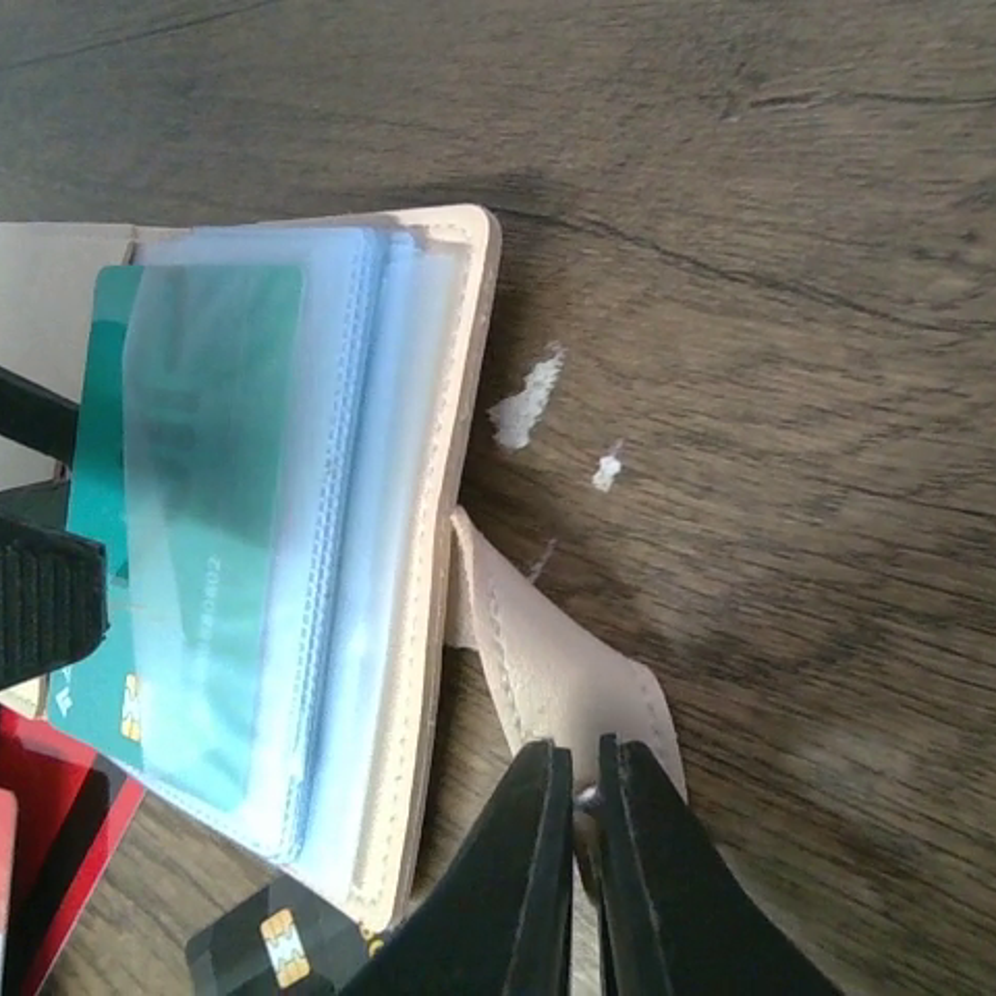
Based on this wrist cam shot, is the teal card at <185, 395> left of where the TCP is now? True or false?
true
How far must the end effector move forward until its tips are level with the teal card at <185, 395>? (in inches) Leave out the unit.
2.1
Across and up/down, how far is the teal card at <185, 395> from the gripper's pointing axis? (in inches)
2.6 left, 1.2 up
